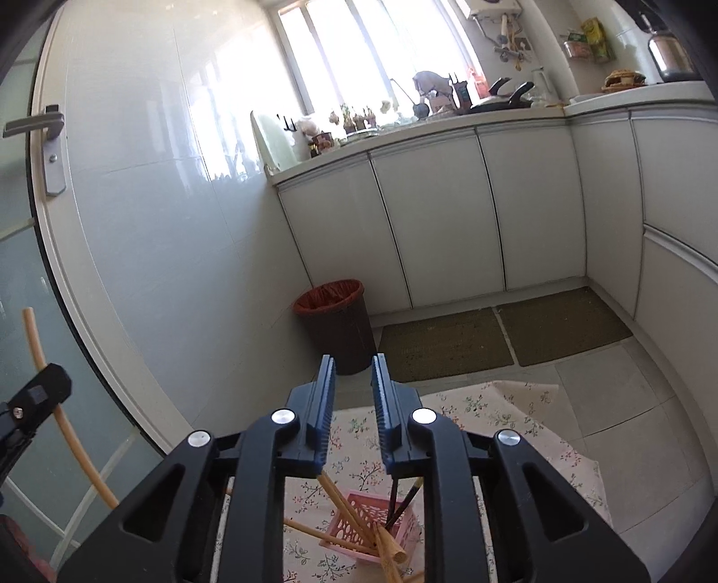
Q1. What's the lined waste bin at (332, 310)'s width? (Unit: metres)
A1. approx. 0.220 m

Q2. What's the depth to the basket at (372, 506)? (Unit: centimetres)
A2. approx. 23.6 cm

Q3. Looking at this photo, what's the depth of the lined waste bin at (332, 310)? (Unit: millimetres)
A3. approx. 887 mm

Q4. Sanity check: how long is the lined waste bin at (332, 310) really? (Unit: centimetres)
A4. approx. 36.2 cm

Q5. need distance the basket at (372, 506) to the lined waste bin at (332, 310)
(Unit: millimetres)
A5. approx. 682 mm

